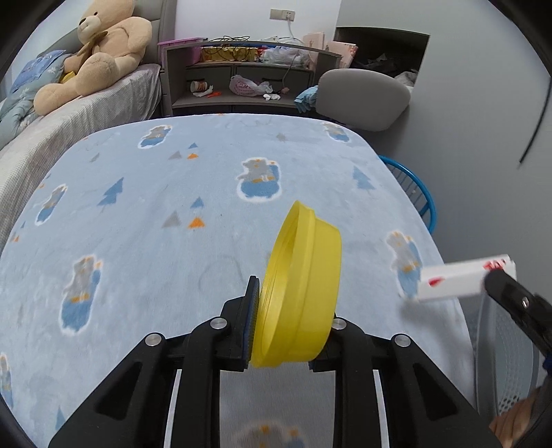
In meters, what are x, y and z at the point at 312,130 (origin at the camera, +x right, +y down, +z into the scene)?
(0.067, -0.201, 0.370)

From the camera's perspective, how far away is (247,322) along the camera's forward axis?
8.0 centimetres

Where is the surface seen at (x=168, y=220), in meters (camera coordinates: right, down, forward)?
(-0.113, -0.016, 0.200)

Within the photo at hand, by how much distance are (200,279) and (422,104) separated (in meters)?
0.849

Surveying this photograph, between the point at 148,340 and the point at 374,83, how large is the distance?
743 millimetres

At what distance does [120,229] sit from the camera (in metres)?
0.183

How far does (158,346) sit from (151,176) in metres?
0.247

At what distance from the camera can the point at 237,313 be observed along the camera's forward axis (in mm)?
87

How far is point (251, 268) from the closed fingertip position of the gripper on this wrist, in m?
0.055

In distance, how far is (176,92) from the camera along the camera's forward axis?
0.800 m

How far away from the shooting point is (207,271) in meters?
0.173

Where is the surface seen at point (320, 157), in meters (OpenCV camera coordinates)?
(0.066, -0.120, 0.308)

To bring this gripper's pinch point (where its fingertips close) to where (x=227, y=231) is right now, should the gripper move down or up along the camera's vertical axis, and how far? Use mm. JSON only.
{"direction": "up", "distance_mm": 39}

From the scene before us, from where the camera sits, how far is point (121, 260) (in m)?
0.163

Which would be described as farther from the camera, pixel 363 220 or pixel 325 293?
pixel 363 220

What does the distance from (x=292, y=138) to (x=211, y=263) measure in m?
0.260

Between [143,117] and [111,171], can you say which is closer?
[111,171]

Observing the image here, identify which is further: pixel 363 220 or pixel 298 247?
pixel 363 220

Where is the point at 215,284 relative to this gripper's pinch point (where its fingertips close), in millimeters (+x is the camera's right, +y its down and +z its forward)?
(-50, 6, 36)

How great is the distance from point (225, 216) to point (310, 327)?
172 mm

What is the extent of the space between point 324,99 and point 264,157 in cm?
48.7

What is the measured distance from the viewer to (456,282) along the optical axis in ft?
0.371

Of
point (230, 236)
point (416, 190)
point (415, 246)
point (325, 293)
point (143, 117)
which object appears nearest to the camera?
point (325, 293)

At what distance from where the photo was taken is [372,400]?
0.041 m

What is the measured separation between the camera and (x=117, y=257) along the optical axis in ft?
0.536

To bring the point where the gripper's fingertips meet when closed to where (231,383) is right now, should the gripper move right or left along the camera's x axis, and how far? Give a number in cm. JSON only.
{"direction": "left", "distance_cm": 3.2}

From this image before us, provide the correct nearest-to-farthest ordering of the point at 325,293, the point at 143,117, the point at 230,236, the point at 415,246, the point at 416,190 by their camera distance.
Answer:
1. the point at 325,293
2. the point at 230,236
3. the point at 415,246
4. the point at 416,190
5. the point at 143,117
